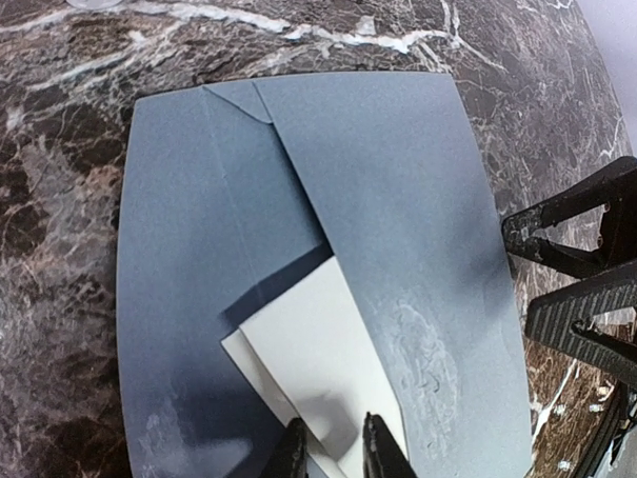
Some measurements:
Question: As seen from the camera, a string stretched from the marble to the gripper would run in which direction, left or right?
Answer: left

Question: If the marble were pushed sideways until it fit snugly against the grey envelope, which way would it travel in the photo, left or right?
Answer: left

